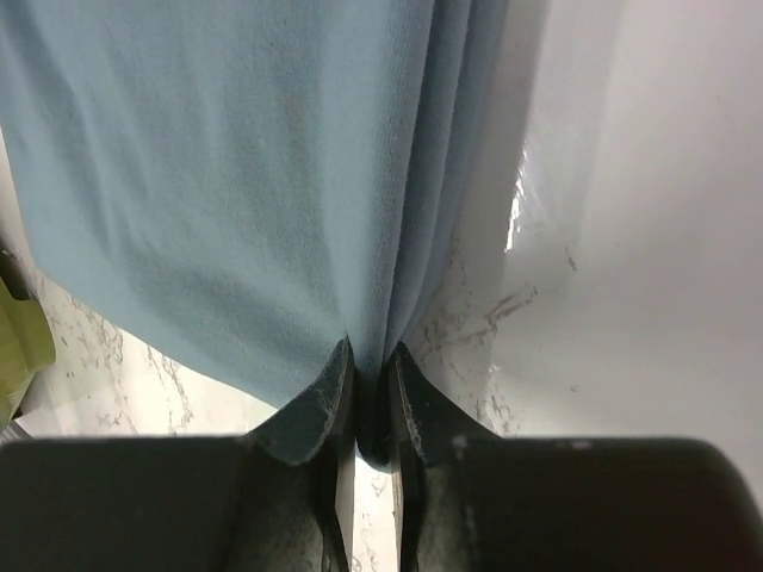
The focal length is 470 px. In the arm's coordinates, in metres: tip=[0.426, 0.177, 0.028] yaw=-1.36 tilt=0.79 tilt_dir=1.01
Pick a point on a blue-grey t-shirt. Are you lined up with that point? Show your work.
Blue-grey t-shirt: pixel (240, 179)
Spot straight below the gripper: (398, 335)
Offset right in the image ≈ -0.068 m
Offset up in the image ≈ 0.049 m
Image right, in the arm's axes = (cos(yaw), sin(yaw)) = (cos(-1.36), sin(-1.36)) = (0.209, -0.978)
Image up, in the arm's axes = (-sin(yaw), cos(yaw)) = (0.978, 0.209)
Move = offset right * image right + offset up * image up = -0.068 * (0.209, -0.978) + 0.049 * (0.978, 0.209) = (0.034, 0.077) m
Target = tip + move = (0.426, 0.177) + (0.034, 0.077) = (0.460, 0.254) m
Distance to move = sqrt(0.034^2 + 0.077^2) = 0.084 m
Lined up (within 0.02 m)? 0.084 >= 0.02, so no
